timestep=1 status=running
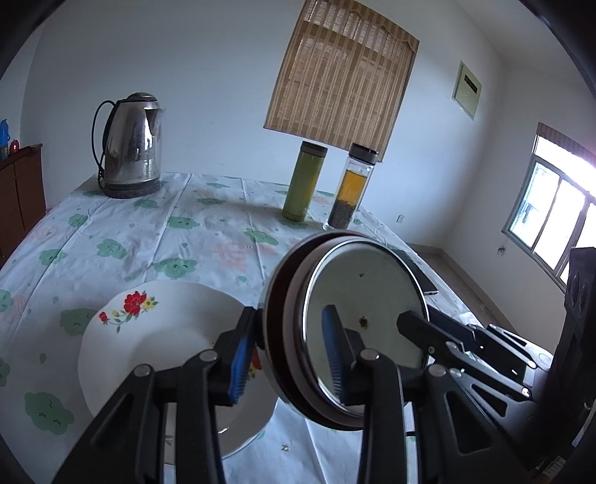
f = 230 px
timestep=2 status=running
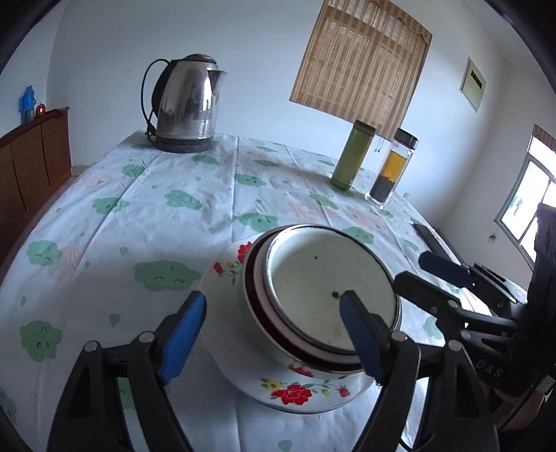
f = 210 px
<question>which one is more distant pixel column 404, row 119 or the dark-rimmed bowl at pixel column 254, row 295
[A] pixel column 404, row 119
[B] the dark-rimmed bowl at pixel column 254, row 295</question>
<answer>[A] pixel column 404, row 119</answer>
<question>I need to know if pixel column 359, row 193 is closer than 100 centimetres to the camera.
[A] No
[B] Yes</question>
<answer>[B] Yes</answer>
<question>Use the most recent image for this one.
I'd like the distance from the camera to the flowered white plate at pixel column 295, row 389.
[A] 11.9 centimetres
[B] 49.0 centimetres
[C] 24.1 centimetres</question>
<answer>[A] 11.9 centimetres</answer>
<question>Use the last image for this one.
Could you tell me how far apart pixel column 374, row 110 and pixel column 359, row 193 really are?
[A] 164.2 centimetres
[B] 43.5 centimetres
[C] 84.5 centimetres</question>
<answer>[A] 164.2 centimetres</answer>
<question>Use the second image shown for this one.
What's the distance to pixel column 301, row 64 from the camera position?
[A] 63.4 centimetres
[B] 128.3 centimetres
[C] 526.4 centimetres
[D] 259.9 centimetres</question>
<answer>[B] 128.3 centimetres</answer>
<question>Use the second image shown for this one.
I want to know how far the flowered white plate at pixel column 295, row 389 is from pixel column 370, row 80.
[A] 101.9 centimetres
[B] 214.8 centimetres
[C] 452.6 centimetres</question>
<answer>[B] 214.8 centimetres</answer>
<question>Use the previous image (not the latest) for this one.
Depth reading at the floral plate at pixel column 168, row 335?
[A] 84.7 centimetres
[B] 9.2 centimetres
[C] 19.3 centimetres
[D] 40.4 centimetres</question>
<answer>[C] 19.3 centimetres</answer>
